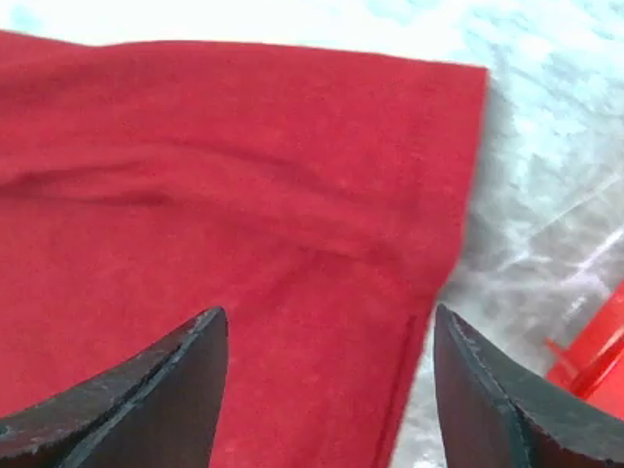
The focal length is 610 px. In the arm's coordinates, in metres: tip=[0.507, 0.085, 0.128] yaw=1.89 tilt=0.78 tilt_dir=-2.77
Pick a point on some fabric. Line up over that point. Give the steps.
Fabric: pixel (53, 200)
Spot straight below the gripper: (355, 266)
Error right in the picture ≈ -0.128 m
Error up in the picture ≈ 0.029 m
Picture right, in the arm's axes = (cos(yaw), sin(yaw)) = (cos(1.89), sin(1.89)) = (-0.314, 0.949)
Picture up, in the arm's axes = (-sin(yaw), cos(yaw)) = (-0.949, -0.314)
Move = error right * picture right + error up * picture up = -0.128 * (-0.314, 0.949) + 0.029 * (-0.949, -0.314) = (0.013, -0.131) m
New position = tip + move = (0.507, 0.085) + (0.013, -0.131) = (0.520, -0.046) m
Distance to move = sqrt(0.013^2 + (-0.131)^2) = 0.132 m
Already lined up (within 0.02 m)? 0.132 >= 0.02, so no
